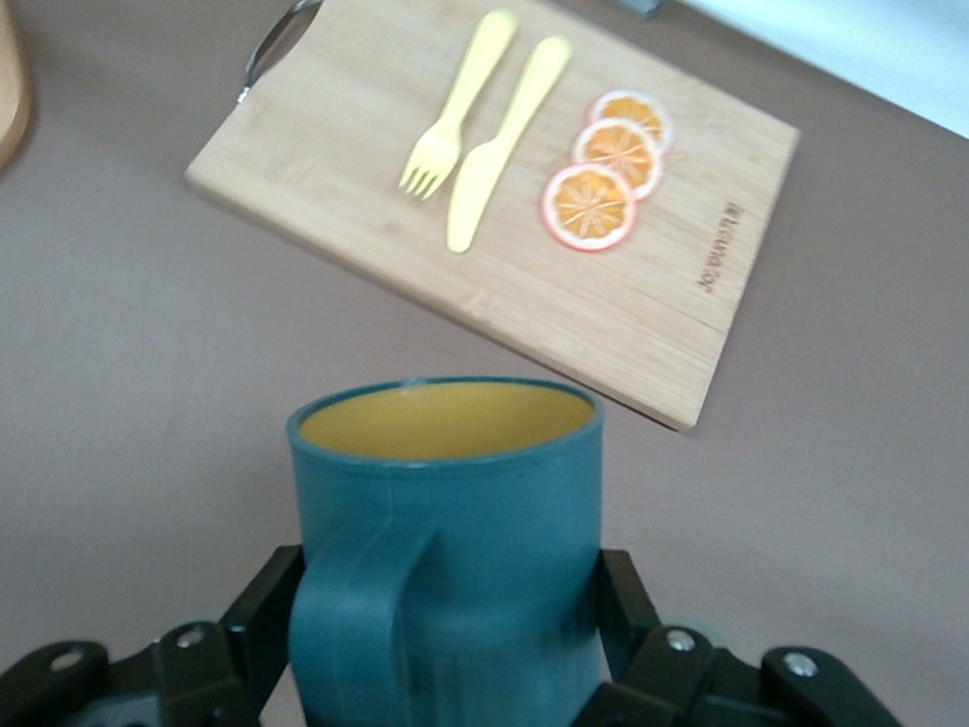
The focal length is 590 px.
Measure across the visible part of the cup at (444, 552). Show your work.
Actual size ≈ 6.9 cm
Opposite edges: (305, 552), (597, 552)
Size in the image = 597 - 305 = 292 px
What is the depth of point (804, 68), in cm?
44.9
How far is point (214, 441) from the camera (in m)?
0.309
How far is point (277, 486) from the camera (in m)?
0.307
